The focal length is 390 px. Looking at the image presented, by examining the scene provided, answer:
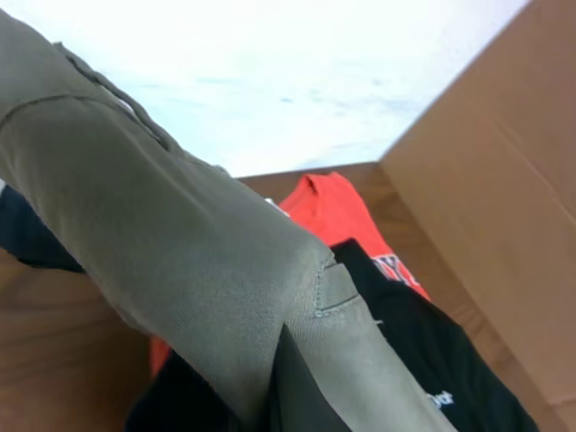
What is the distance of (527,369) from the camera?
0.553 metres

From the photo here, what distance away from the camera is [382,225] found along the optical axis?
0.595m

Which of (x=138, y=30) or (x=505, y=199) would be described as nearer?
(x=138, y=30)

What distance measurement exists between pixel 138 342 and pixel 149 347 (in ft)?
0.034

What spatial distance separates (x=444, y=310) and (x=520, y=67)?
32.0 centimetres

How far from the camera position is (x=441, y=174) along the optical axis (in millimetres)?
599

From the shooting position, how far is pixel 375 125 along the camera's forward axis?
1.871ft

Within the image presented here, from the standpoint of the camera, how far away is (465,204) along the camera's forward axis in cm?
57.9

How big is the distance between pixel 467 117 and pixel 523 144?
8.1 cm

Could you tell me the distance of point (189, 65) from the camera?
31.2 cm

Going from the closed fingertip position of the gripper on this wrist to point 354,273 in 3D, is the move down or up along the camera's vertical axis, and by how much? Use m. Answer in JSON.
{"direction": "down", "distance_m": 0.037}

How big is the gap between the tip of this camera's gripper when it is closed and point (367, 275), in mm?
425

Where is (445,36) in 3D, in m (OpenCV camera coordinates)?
(0.180, -0.207, 0.464)

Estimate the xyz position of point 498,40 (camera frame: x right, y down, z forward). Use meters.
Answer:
(0.263, -0.221, 0.511)

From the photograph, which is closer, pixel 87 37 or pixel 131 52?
pixel 87 37

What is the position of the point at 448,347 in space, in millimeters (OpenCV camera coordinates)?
(192, 159, 490)

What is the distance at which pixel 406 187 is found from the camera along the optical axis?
2.130 ft

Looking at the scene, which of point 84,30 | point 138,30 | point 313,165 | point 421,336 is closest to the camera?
point 84,30

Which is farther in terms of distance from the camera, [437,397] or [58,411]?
[437,397]

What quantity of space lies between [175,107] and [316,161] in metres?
0.275

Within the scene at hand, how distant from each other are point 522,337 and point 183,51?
552mm

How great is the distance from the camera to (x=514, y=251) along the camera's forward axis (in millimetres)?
539

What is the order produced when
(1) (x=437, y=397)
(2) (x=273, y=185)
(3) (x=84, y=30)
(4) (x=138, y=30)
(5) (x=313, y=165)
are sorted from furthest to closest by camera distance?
(5) (x=313, y=165) → (2) (x=273, y=185) → (1) (x=437, y=397) → (4) (x=138, y=30) → (3) (x=84, y=30)

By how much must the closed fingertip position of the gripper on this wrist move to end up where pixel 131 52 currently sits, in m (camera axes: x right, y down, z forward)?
(-0.106, -0.155, 0.180)

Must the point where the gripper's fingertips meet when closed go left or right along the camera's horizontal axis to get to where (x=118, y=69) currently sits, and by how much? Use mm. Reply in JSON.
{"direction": "left", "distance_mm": 118}

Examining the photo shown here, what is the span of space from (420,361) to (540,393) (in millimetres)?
210

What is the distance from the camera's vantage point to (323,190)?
55.6 centimetres
